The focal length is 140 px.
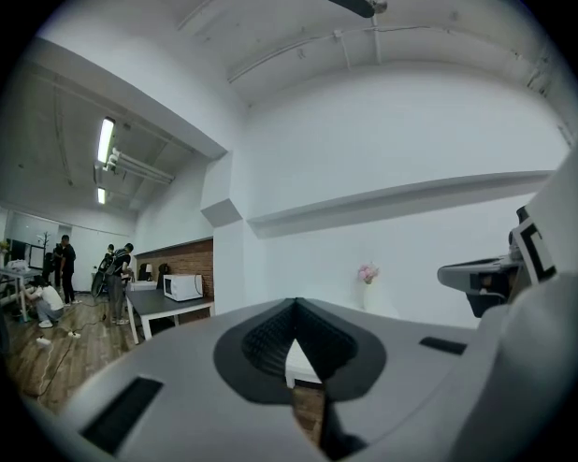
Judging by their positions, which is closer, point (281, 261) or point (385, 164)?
point (385, 164)

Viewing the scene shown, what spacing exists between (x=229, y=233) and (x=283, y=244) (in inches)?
18.14

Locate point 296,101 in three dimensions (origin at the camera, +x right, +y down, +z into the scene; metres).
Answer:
(0.070, -1.304, 1.123)

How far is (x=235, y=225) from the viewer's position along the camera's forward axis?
43.55 inches

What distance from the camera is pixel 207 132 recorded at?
919mm

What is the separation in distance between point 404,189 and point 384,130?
449mm

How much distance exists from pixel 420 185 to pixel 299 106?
124.4cm

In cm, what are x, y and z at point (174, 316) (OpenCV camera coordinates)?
(-174.8, 129.1, 160.6)

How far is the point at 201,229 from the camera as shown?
1.43 metres

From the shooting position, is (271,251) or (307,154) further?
(271,251)

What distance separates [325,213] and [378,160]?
1.660 ft

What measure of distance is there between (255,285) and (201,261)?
0.94m

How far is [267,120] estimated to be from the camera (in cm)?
123.7

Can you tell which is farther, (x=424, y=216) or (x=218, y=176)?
(x=218, y=176)

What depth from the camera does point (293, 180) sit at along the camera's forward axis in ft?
3.19

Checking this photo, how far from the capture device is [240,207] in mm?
1071

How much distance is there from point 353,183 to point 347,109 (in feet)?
2.31

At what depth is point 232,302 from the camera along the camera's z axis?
99.7 centimetres

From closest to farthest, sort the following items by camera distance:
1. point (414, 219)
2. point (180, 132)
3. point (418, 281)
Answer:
point (418, 281) → point (414, 219) → point (180, 132)

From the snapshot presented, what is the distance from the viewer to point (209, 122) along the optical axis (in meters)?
0.94

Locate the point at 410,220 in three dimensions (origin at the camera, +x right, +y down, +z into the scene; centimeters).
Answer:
(78.3, -7.2, 74.0)

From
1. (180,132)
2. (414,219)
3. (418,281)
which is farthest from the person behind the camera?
(180,132)

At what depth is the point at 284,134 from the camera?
109.3 cm
